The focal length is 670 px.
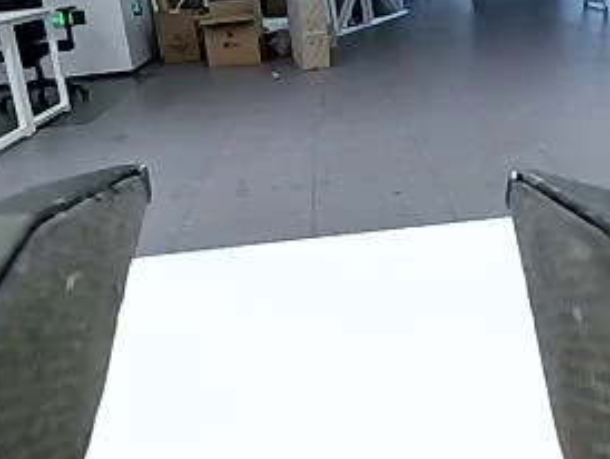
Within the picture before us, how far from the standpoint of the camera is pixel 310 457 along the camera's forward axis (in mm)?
281

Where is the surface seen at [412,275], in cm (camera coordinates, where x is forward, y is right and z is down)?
(39.9, 6.4, 2.6)

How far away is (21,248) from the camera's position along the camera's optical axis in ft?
0.23

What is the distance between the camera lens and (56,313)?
0.252 ft

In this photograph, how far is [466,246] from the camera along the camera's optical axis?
1.397ft

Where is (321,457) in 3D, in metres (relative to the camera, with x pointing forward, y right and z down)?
(0.280, 0.007, 0.090)

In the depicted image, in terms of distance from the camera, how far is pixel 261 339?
362mm

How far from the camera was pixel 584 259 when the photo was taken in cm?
7.4

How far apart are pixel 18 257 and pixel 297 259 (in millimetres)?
368

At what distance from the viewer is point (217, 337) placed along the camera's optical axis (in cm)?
37.0

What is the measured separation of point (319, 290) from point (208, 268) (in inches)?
3.34

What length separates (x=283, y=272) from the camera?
1.390ft

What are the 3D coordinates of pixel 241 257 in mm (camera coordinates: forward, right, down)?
(451, -41, 17)

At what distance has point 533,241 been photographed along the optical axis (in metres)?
0.09

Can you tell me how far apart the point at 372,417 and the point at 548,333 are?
220mm
